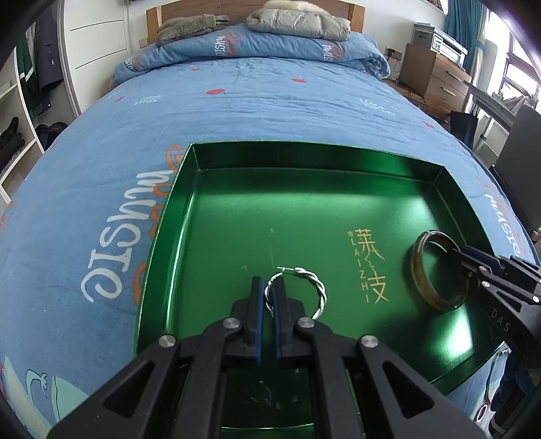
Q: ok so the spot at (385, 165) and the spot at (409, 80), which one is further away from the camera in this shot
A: the spot at (409, 80)
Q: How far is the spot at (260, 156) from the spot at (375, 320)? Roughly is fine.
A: around 7 in
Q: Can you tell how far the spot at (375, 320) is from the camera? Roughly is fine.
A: around 5 in
